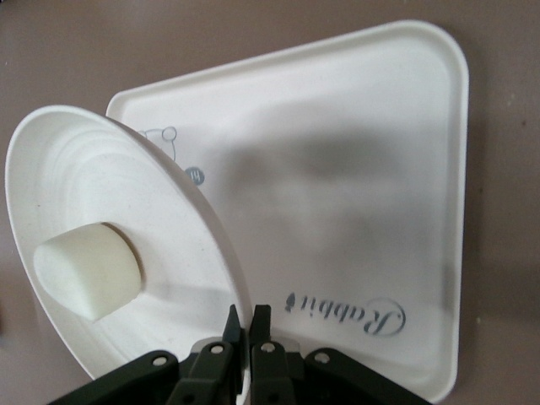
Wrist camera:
Q: Depth of the tray at 353,168 from the viewer?
A: about 20.1 centimetres
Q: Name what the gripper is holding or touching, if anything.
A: The rim of a white dish
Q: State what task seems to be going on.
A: The robot seems to be moving a white dish with a pale item in it onto or off a white tray.
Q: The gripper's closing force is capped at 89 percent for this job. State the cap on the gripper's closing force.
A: The closing force is capped at 89 percent.
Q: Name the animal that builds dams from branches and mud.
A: The beaver
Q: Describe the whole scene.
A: A round white dish with a pale, rounded lump in it is tilted beside a black gripper. A white rectangular tray with printed lettering and small drawings lies behind it on a brownish surface.
Q: Which sits closer to the camera, the point at 499,354 or the point at 251,51, in this frame?
A: the point at 499,354
